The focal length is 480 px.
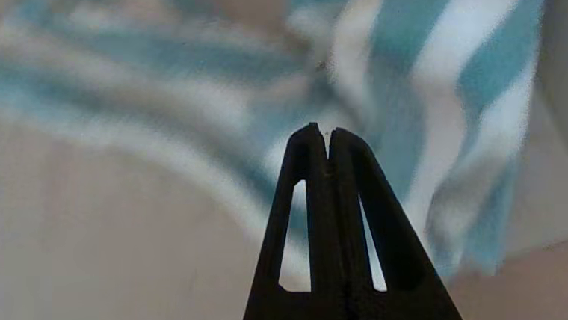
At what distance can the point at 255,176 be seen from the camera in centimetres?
26.9

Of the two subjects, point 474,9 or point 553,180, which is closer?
point 474,9

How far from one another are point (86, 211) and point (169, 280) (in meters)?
0.07

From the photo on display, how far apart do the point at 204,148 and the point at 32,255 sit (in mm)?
126

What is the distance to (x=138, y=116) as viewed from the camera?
286 mm

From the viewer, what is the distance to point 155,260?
28.5 centimetres

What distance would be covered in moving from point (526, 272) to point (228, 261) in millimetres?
183

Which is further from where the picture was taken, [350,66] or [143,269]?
[143,269]

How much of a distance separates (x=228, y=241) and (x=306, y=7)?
0.15 meters

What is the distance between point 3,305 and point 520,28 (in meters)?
0.31

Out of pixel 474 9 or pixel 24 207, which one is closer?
pixel 474 9

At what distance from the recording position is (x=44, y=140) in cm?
31.0

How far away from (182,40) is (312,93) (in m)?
0.09

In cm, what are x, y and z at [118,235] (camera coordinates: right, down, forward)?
(-10.0, 4.6, 29.0)

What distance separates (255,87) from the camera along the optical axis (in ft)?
0.91

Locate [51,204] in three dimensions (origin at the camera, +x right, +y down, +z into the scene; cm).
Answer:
(-14.4, 2.8, 29.7)

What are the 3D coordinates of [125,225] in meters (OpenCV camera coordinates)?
(-0.097, 0.040, 0.292)

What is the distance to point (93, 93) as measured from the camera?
31.0cm

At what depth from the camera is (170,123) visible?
0.902 ft

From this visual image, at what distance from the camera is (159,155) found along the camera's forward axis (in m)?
0.27

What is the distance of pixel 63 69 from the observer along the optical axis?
12.74 inches
